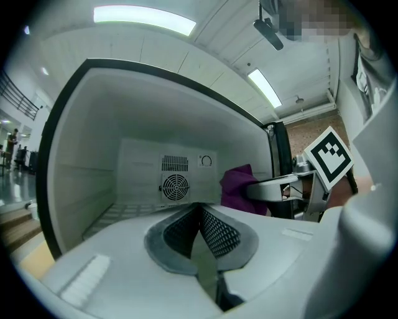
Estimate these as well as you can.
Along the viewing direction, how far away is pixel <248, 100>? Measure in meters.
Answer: 1.93 m
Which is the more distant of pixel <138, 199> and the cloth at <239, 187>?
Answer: pixel <138, 199>
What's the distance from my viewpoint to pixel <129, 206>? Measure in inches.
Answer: 8 in
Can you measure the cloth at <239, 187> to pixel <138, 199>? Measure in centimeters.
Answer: 26 cm
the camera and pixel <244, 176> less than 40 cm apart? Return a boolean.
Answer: true
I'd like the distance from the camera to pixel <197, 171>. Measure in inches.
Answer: 13 in
